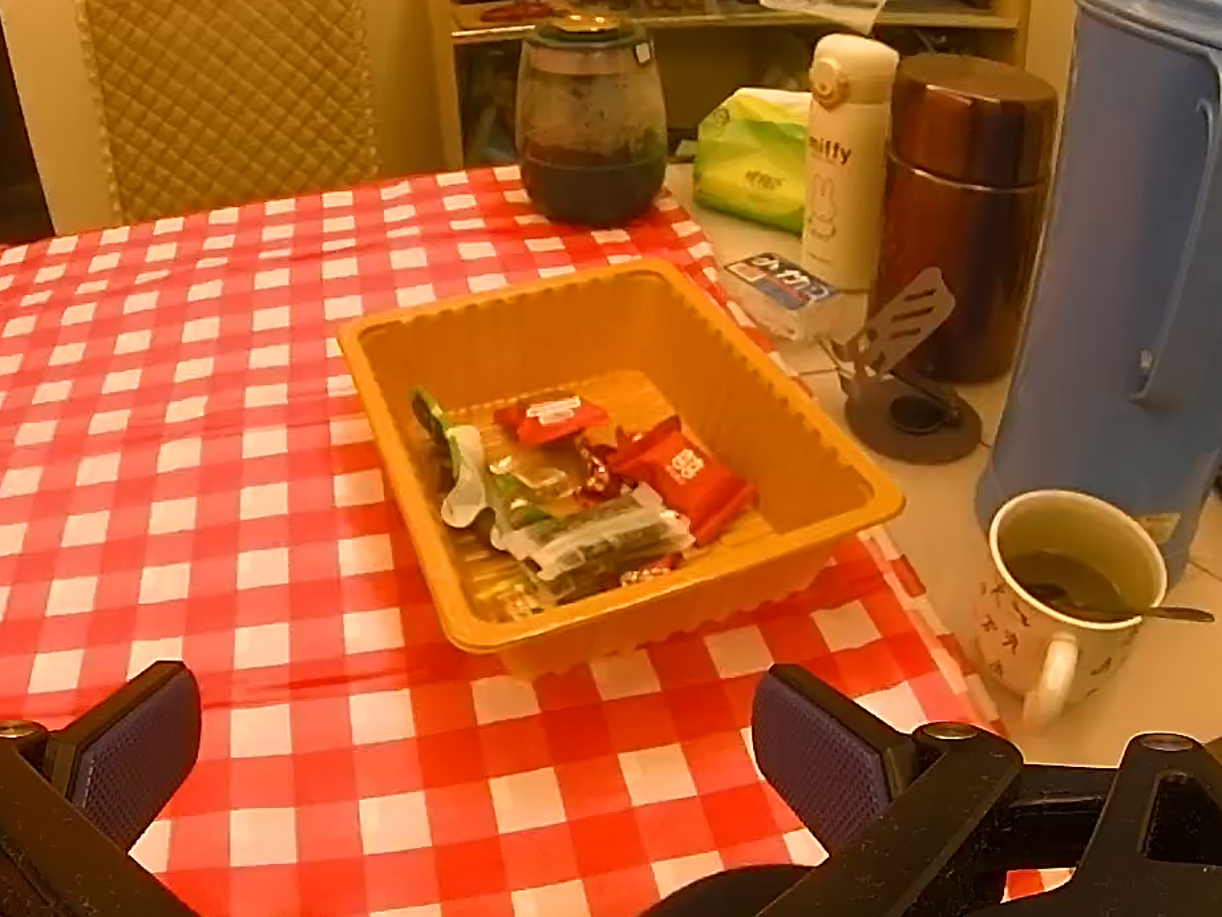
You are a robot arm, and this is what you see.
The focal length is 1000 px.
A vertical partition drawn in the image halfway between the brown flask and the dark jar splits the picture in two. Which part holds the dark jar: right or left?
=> left
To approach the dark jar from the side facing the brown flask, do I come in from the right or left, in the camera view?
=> right
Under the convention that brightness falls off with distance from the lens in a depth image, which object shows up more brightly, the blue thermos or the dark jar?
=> the blue thermos
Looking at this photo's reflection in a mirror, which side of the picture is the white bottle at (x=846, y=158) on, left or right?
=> left
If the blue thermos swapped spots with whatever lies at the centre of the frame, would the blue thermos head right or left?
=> left
